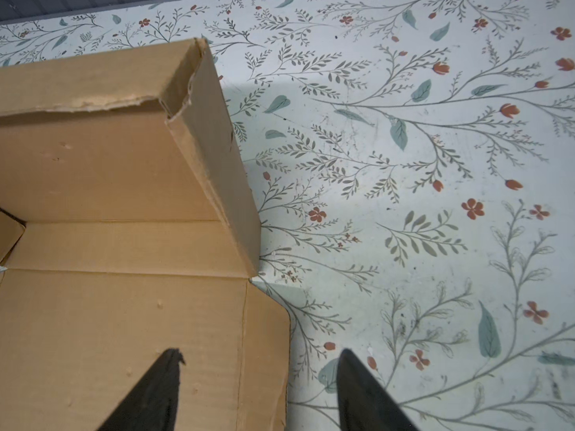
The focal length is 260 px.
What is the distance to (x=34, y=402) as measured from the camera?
0.646 feet

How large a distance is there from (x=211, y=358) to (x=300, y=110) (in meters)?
0.244

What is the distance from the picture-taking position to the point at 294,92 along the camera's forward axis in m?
0.305

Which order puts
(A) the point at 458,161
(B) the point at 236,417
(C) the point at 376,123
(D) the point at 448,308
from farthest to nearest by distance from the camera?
1. (C) the point at 376,123
2. (A) the point at 458,161
3. (D) the point at 448,308
4. (B) the point at 236,417

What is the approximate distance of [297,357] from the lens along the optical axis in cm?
21.0

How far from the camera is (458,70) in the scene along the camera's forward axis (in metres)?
0.295

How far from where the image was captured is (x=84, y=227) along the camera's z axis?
256mm

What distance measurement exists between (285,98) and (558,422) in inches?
12.68

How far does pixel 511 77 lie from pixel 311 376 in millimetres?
324

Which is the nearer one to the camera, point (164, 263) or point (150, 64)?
point (150, 64)

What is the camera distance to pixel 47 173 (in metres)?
0.195

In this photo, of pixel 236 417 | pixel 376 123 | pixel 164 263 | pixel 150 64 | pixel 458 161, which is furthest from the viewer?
pixel 376 123

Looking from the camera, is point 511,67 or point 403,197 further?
point 511,67

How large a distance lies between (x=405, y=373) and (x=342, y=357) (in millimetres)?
139

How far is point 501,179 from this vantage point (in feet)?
0.819

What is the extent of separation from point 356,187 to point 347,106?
0.091 metres

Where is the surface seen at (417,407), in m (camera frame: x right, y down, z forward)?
(0.088, 0.123, 0.195)

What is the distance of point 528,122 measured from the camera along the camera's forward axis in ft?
0.875

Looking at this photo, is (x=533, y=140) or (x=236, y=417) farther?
(x=533, y=140)

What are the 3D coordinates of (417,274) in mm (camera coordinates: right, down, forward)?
(102, 44, 226)

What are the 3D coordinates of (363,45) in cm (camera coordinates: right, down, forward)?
(8.7, -18.7, 32.1)

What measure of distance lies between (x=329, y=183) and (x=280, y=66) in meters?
0.161

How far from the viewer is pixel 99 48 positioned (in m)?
0.370
